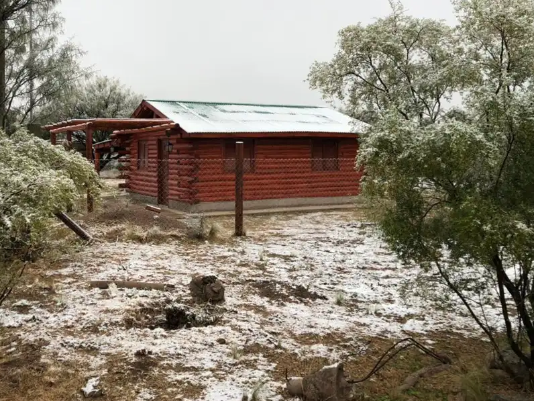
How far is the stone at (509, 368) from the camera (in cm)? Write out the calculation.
Edge pixels: (491, 355), (529, 374)
Actual size: about 35.3 cm
Size in the image = sqrt((529 - 491)^2 + (374 - 355)^2) = 42 px
Focal length: about 450 px
Depth = focal length * actual size / size in the image = 450 * 35.3 / 42 = 378.2 cm
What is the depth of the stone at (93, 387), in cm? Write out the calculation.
Edge pixels: (81, 389), (103, 389)
Actual size: about 17.4 cm
Size in the image = 103 - 81 = 22 px
Depth = focal length * actual size / size in the image = 450 * 17.4 / 22 = 355.9 cm
